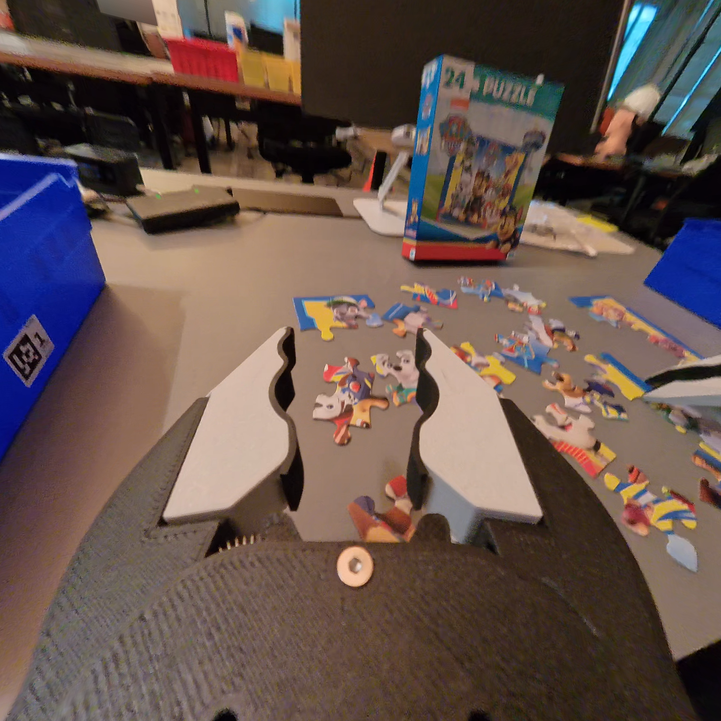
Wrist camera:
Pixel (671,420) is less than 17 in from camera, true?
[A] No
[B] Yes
B
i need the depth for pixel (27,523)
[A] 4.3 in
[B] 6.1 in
B
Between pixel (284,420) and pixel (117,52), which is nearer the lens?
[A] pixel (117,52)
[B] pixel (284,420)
B
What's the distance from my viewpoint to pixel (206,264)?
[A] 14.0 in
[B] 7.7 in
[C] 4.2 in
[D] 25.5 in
A
